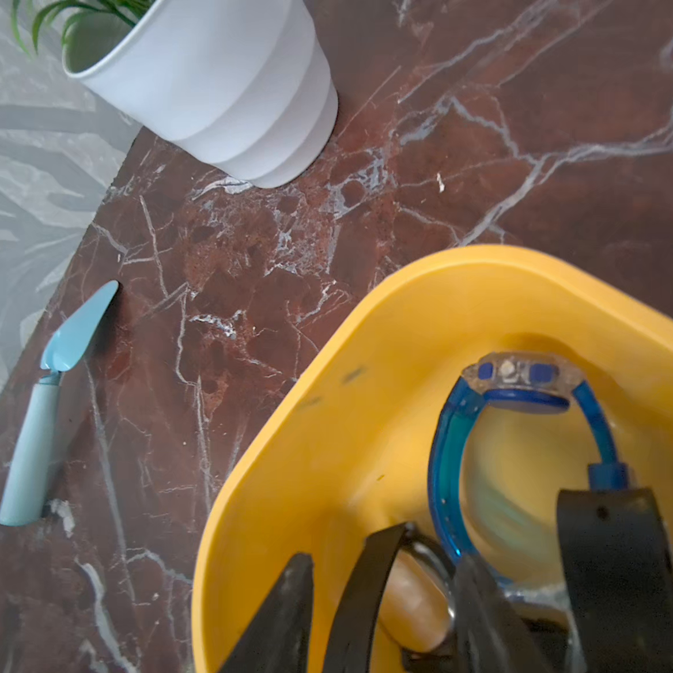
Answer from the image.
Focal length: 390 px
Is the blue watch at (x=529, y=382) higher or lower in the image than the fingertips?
higher
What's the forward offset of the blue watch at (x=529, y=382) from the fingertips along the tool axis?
47 mm
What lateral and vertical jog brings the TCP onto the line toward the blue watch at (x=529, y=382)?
right 48 mm / up 22 mm
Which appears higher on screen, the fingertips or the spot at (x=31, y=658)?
the fingertips
